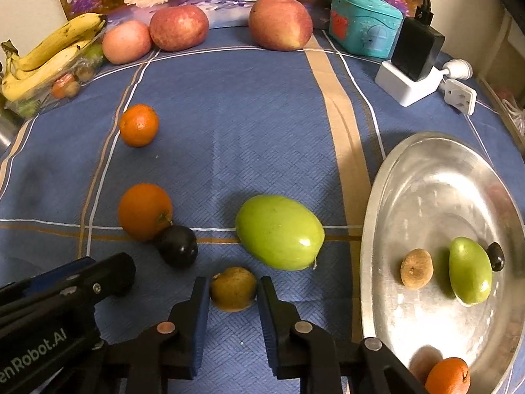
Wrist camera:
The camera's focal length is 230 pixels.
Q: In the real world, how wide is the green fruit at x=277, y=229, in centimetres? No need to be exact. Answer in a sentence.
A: Side to side, the width of the green fruit at x=277, y=229 is about 5 cm.
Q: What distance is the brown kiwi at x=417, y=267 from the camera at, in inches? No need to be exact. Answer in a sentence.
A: The distance between the lens and the brown kiwi at x=417, y=267 is 4 in.
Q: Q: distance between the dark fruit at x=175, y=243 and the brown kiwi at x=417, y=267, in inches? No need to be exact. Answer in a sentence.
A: Measured in 3D, the distance from the dark fruit at x=175, y=243 to the brown kiwi at x=417, y=267 is 6 in.
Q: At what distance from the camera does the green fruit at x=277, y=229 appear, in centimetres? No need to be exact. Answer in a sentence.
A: The z-distance from the camera to the green fruit at x=277, y=229 is 11 cm.
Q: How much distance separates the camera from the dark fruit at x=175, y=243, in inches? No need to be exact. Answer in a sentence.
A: The z-distance from the camera to the dark fruit at x=175, y=243 is 5 in.
